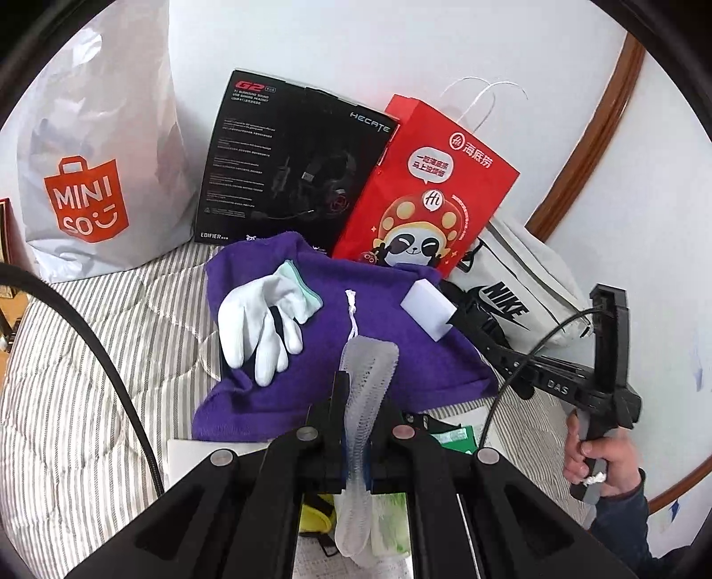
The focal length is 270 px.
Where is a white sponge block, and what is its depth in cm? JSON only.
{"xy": [423, 302], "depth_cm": 38.8}
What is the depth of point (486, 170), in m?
0.35
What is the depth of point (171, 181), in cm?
22.6
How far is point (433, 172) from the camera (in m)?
0.34
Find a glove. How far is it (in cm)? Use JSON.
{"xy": [245, 322], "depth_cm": 22.0}
